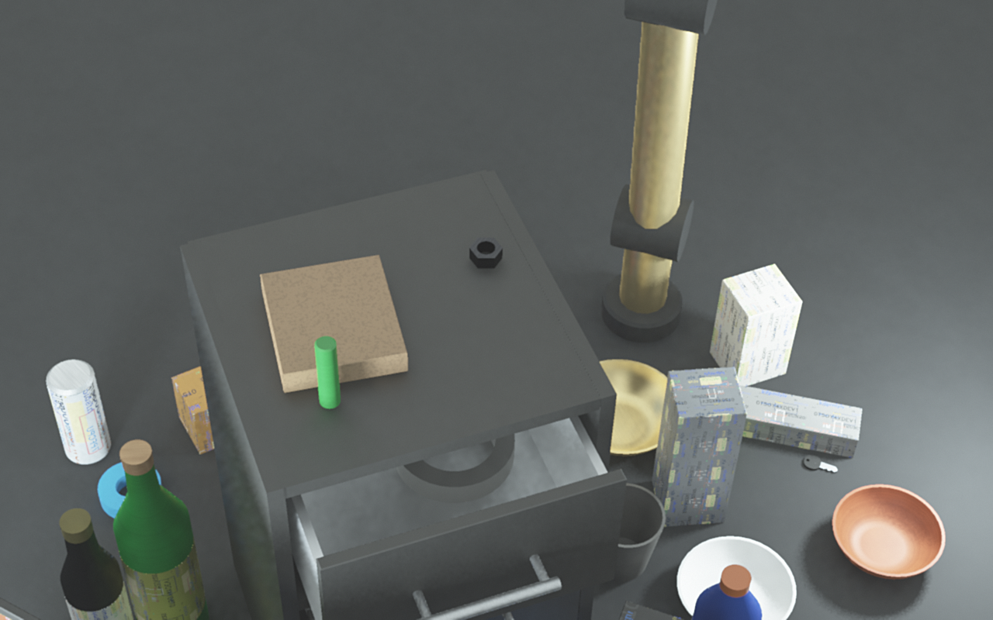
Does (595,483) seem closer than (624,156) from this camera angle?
Yes

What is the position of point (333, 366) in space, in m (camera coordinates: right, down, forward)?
(-0.130, 0.046, 1.336)

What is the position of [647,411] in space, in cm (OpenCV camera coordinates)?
(18.3, 12.3, 202.5)

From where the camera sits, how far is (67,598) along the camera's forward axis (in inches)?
66.57

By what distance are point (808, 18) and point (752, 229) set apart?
0.48 metres

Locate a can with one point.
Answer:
(78, 411)

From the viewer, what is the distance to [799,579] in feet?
6.14

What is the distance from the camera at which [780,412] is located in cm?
198.8

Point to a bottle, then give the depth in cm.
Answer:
(91, 573), 166.1 cm

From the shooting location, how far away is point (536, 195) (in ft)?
7.49

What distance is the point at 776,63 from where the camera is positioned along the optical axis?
97.99 inches

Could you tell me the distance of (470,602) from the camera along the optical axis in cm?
139.9

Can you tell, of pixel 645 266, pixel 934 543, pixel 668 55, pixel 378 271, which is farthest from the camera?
pixel 645 266

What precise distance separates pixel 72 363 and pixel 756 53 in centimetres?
115.4

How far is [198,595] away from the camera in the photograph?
175.6 centimetres

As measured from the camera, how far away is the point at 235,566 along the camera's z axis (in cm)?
185.3

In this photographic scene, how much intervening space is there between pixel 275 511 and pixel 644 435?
0.75 m

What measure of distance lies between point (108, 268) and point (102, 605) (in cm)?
61.0

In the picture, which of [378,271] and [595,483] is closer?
[595,483]
